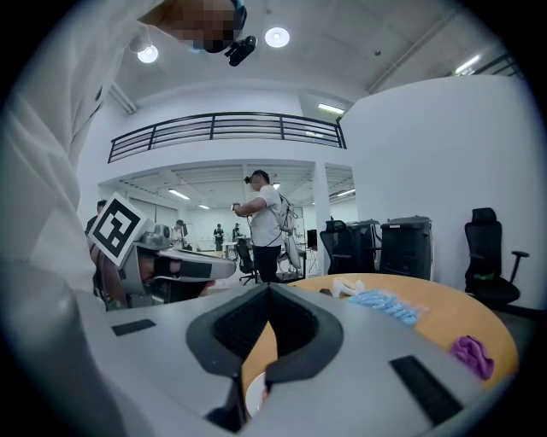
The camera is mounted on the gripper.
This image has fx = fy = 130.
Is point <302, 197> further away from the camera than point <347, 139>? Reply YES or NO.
YES
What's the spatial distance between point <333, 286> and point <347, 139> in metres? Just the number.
3.49
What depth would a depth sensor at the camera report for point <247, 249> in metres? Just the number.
2.80
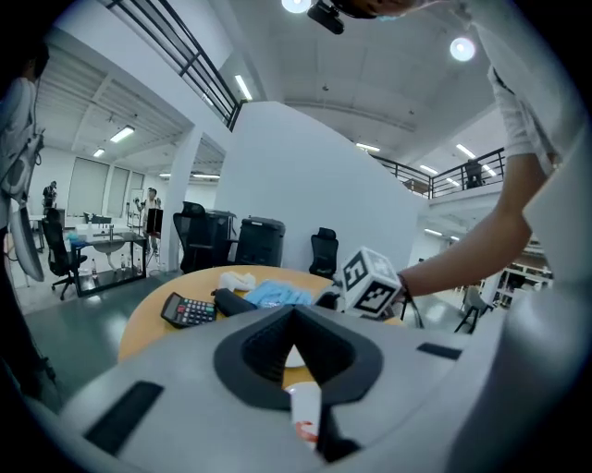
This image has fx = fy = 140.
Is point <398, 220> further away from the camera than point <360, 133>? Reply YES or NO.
NO
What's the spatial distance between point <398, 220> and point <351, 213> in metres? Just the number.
0.95
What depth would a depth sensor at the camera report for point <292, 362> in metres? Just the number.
0.25
